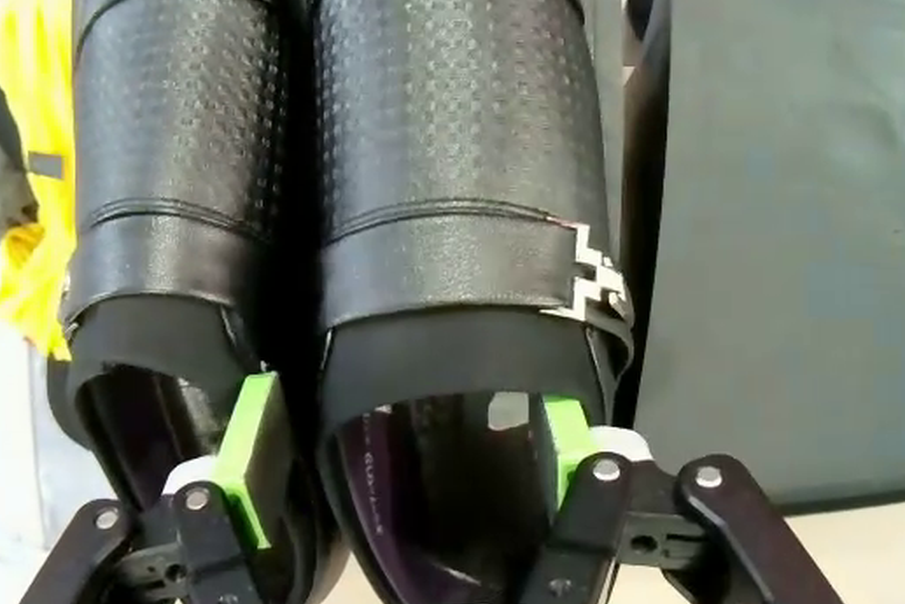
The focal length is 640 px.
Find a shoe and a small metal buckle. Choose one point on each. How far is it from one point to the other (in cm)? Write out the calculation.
Shoe: pixel (464, 188), depth ≈ 13.7 cm
Small metal buckle: pixel (601, 286), depth ≈ 14.0 cm
Difference across the image ≈ 3.9 cm
Depth difference = 14.0 − 13.7 = 0.3 cm
Distance = √(difference across the image² + depth difference²) = √(3.9² + 0.3²) = 3.9 cm
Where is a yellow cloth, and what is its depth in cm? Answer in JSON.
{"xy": [18, 21], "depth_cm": 53.2}
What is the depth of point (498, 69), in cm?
14.5
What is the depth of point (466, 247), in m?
0.132
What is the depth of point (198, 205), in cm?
15.6
